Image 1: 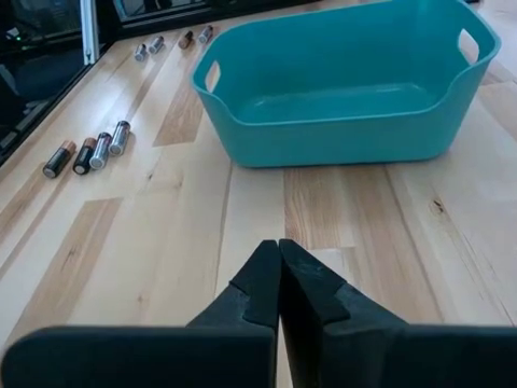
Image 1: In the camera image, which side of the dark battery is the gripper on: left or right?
right

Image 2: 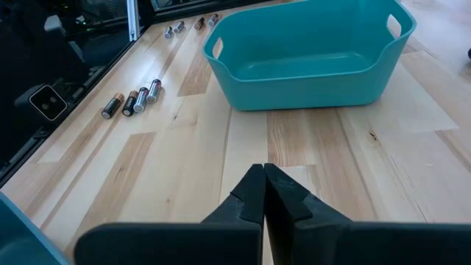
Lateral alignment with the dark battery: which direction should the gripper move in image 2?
left

